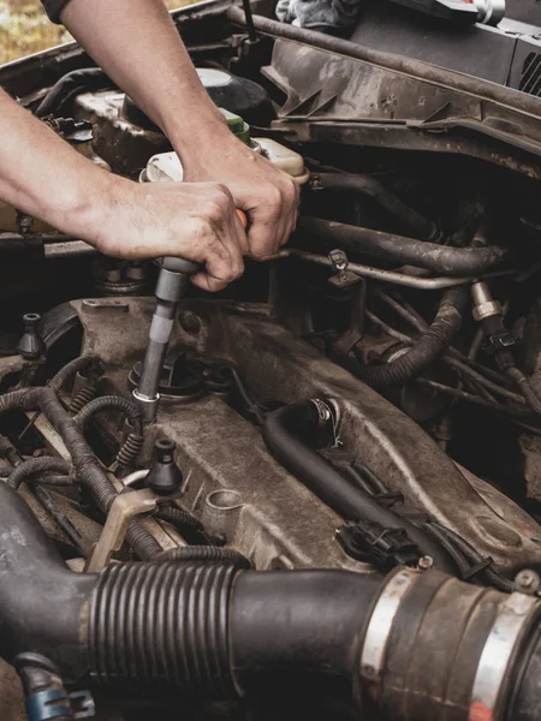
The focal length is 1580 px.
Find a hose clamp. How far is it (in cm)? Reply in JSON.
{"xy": [384, 623], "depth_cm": 109.4}
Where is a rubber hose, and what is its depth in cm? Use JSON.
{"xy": [398, 249], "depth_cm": 146.1}
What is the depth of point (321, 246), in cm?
156.5
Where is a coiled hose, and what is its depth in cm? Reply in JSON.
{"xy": [421, 346], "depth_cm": 146.0}
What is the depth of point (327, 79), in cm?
161.3
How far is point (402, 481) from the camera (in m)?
1.39
